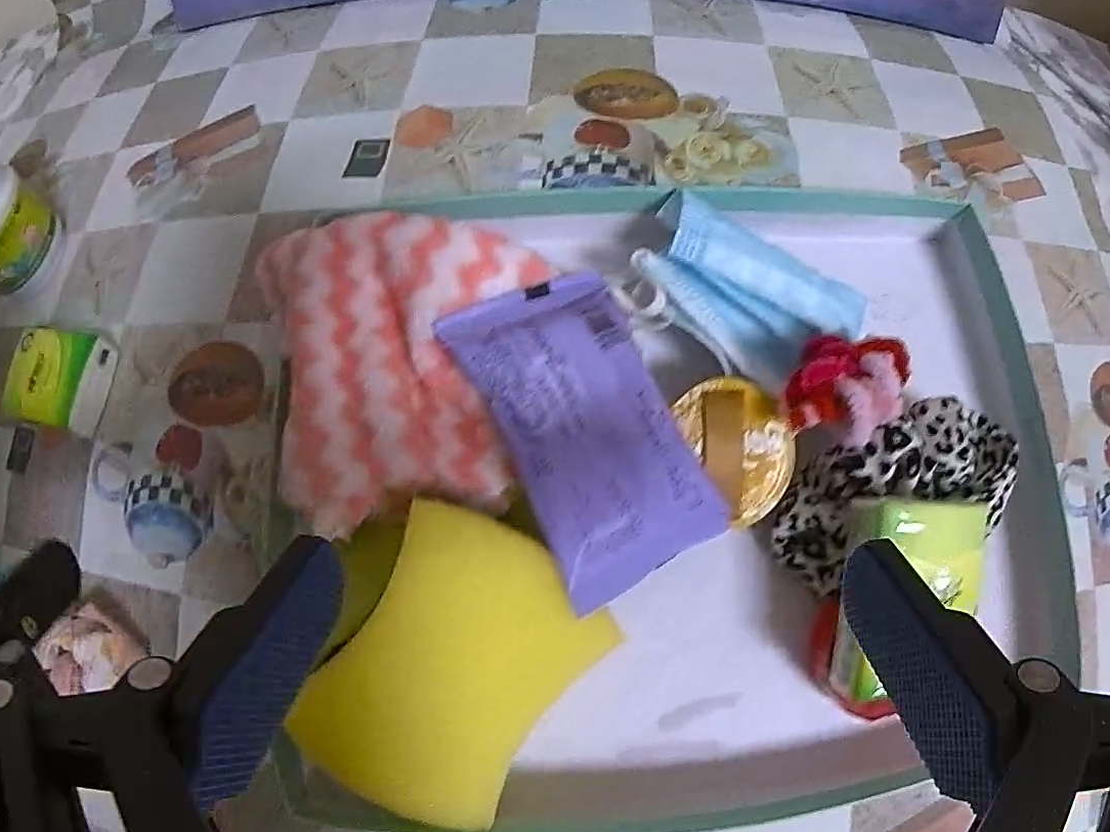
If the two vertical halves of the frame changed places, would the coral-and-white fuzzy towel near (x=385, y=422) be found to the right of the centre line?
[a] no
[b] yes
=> [b] yes
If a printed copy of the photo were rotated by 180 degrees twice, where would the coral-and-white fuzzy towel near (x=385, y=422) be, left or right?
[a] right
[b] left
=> [b] left
